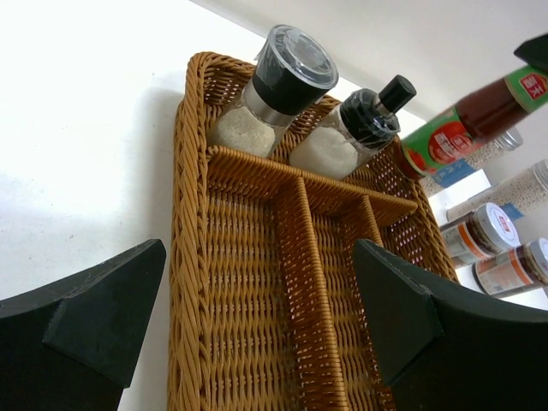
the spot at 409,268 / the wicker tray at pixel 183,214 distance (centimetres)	16
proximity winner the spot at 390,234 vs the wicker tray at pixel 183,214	wicker tray at pixel 183,214
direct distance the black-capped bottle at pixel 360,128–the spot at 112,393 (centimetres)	28
